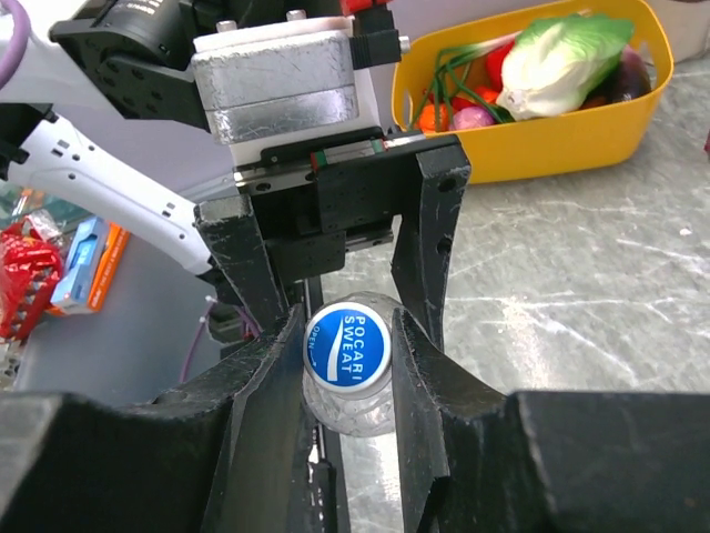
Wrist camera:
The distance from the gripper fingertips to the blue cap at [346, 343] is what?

1 centimeter

